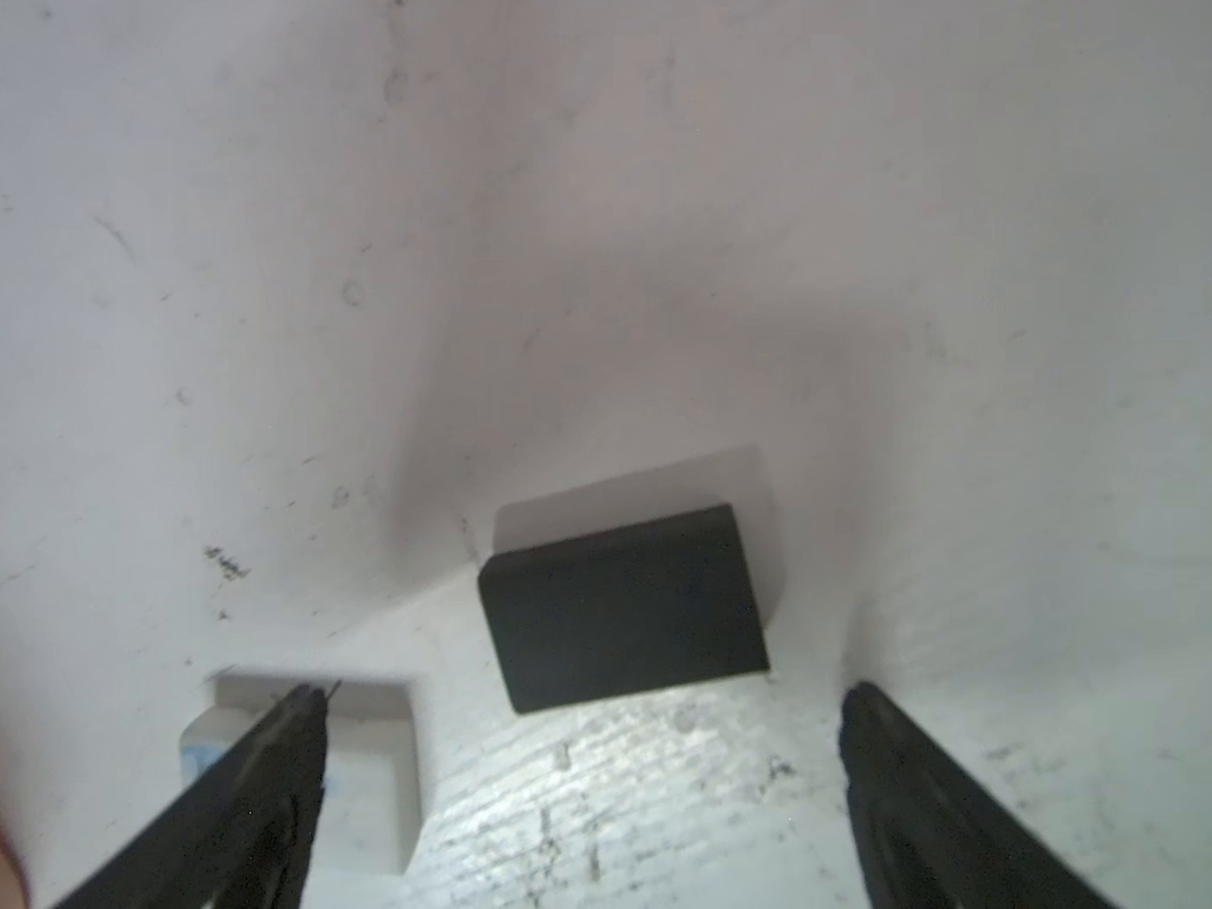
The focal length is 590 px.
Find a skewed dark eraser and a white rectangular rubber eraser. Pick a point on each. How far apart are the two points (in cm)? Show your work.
Skewed dark eraser: at (620, 611), depth: about 9.6 cm
White rectangular rubber eraser: at (372, 788), depth: about 11.6 cm
Gap across the image: about 6.3 cm
Depth gap = 11.6 - 9.6 = 2.0 cm
Straight-line distance = sqrt(gap across the image^2 + depth gap^2) = sqrt(6.3^2 + 2.0^2) = 6.6 cm
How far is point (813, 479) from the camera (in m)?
0.098
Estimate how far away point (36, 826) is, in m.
0.131
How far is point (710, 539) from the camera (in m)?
0.092
